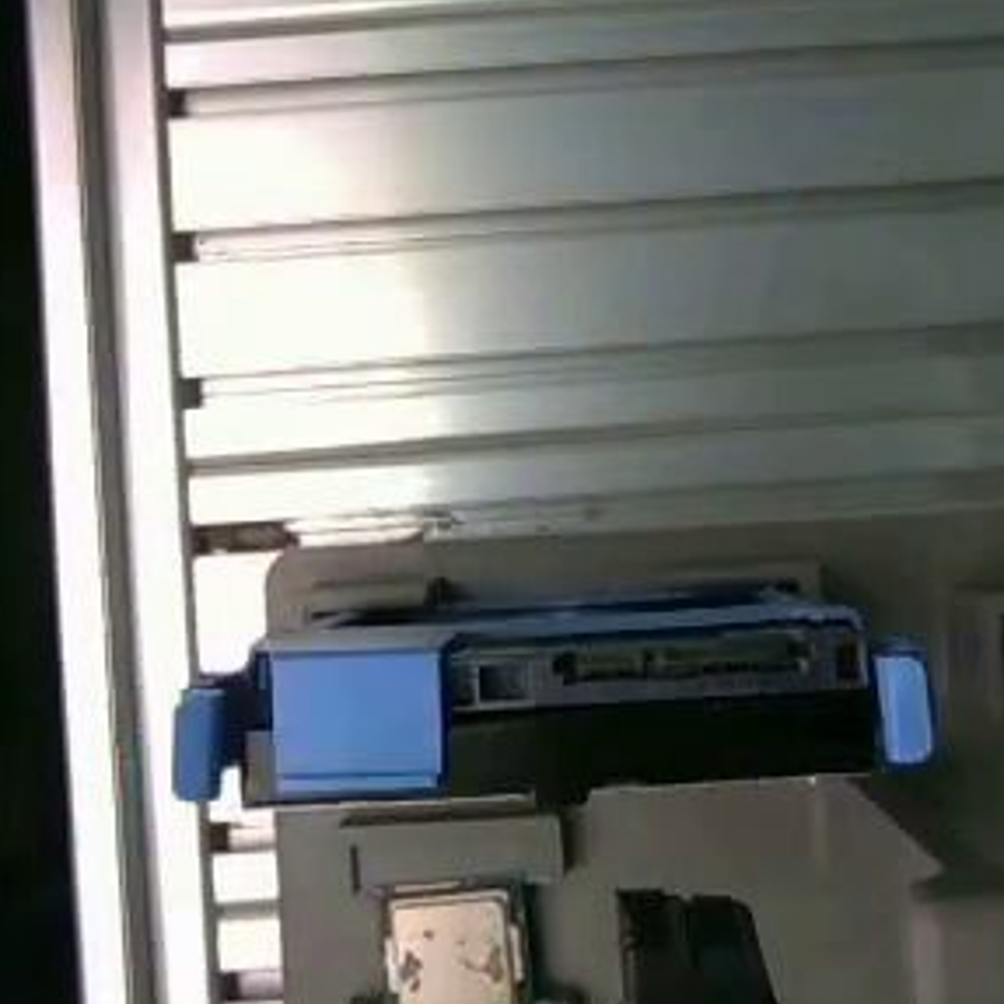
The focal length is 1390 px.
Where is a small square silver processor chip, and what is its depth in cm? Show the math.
Position in the image: (456, 942)
Endpoints: (386, 963), (522, 953)
Span in the image = √((522 - 386)² + (963 - 953)²) = 136 px
Physical span ≈ 3.4 cm
Distance = focal length · physical span / span in the image = 1390 · 3.4 / 136 = 34.8 cm
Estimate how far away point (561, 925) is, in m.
0.362
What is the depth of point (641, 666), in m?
0.219
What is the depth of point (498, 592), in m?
0.369
